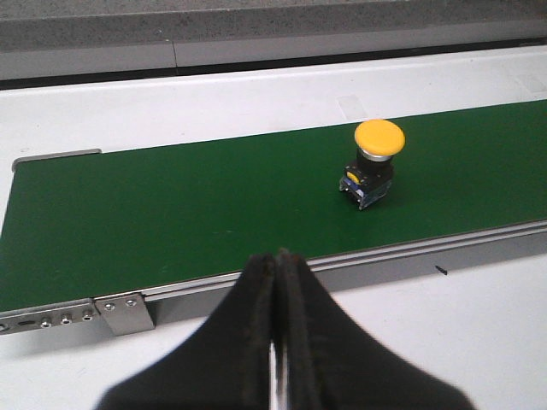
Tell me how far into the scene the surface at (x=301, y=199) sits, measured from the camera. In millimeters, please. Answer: ~376 millimeters
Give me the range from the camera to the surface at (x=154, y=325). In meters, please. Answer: ~0.369 meters
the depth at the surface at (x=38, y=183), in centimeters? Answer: ~37.5 centimeters
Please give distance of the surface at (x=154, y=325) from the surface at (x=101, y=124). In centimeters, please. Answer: ~27.4 centimeters
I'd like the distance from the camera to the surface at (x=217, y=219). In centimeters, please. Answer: ~35.9 centimeters
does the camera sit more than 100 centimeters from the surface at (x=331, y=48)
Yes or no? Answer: no
